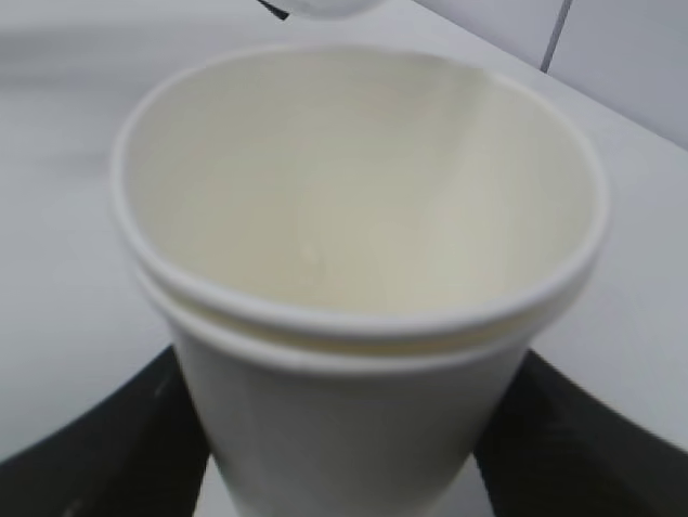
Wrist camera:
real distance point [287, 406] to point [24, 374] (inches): 5.7
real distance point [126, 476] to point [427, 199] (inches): 2.9
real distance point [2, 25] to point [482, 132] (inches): 18.7
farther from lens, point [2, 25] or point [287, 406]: point [2, 25]
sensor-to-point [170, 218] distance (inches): 3.6
